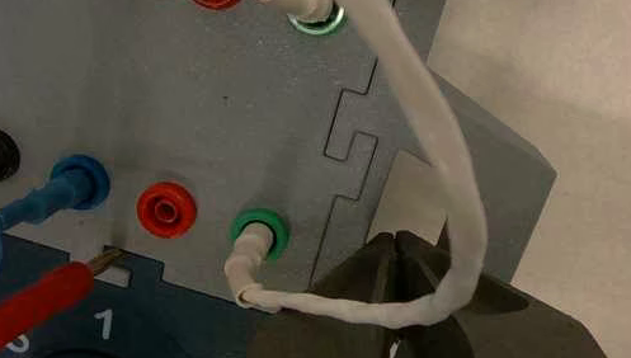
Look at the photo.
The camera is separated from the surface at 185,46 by 11.9 centimetres.
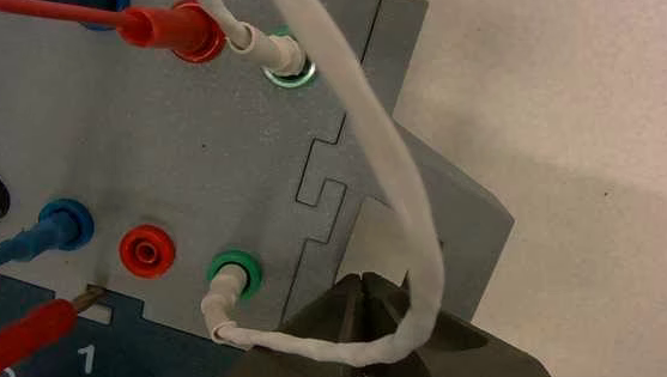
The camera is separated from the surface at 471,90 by 19.6 centimetres.
